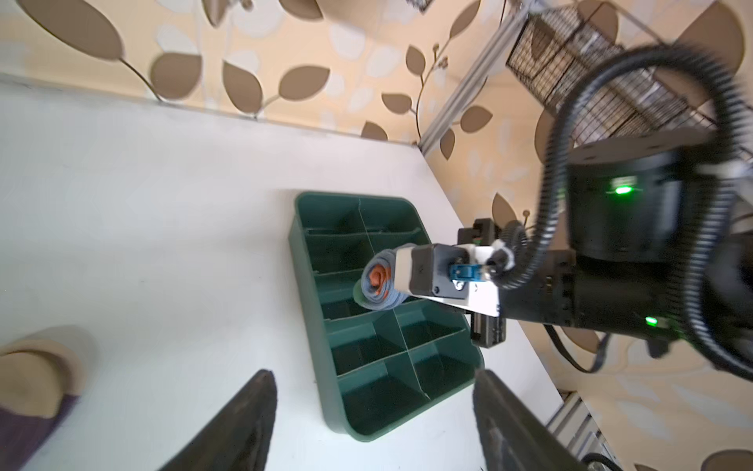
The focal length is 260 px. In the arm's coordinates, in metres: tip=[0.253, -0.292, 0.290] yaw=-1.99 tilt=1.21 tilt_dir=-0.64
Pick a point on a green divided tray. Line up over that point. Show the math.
Green divided tray: pixel (395, 358)
Going straight down, the gripper lands at: (243, 440)
Error right in the image ≈ 0.173 m
Error up in the image ≈ 0.088 m
Image right, in the arm's axes = (cos(yaw), sin(yaw)) = (cos(-1.99), sin(-1.99)) = (-0.407, -0.913)
Image up, in the arm's axes = (-sin(yaw), cos(yaw)) = (0.913, -0.407)
Move = error right × image right + error up × image up = 0.173 × (-0.407, -0.913) + 0.088 × (0.913, -0.407) = (0.010, -0.194) m
Goal = tip + move = (0.253, -0.292) + (0.010, -0.194) = (0.263, -0.486) m
Length of the move = √(0.010² + (-0.194)²) = 0.194 m
Lined up before moving (within 0.02 m)? 0.194 ≥ 0.02, so no
